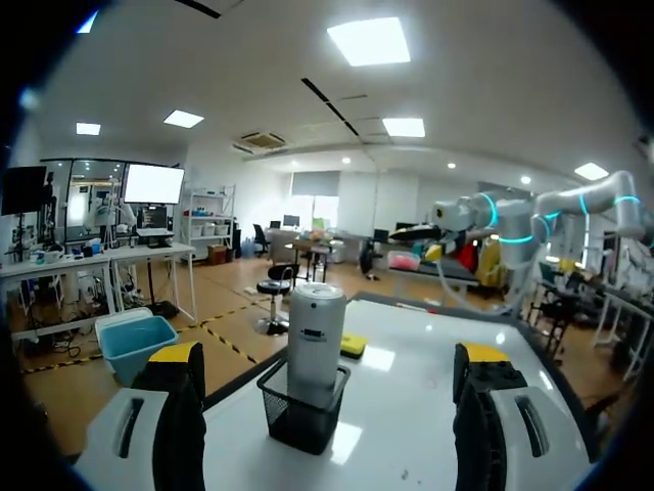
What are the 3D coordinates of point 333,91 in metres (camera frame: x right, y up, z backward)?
(0.018, 1.943, -2.078)

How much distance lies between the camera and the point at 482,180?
3890 mm

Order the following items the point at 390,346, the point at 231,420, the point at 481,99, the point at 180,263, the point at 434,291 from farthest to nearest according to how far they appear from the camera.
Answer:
1. the point at 180,263
2. the point at 434,291
3. the point at 481,99
4. the point at 390,346
5. the point at 231,420

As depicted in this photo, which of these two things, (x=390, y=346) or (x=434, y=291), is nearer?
(x=390, y=346)

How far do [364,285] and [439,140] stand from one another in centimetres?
286.7

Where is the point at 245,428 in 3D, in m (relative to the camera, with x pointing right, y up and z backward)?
(-0.110, -0.223, -0.192)

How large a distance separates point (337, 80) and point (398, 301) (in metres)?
2.35

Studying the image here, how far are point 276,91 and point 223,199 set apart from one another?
3181 mm

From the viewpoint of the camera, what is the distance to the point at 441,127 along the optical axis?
8.232 ft

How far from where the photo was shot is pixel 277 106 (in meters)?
2.47

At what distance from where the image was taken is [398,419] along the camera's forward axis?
230mm

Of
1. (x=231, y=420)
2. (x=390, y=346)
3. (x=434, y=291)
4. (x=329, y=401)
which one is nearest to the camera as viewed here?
(x=329, y=401)

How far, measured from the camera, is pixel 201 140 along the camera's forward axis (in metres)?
3.44

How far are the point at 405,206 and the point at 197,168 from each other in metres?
4.64

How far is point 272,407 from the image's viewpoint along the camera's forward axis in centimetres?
17.2

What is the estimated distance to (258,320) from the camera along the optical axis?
6.701 feet

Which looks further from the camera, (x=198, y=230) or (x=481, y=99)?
(x=198, y=230)

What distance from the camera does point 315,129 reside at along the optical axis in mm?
3280

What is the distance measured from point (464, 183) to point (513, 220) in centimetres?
450.0

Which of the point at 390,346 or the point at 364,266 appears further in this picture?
the point at 364,266

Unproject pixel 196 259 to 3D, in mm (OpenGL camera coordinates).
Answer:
(-2830, -130, -3897)

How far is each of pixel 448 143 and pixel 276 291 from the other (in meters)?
3.54

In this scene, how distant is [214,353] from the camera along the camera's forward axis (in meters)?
1.36
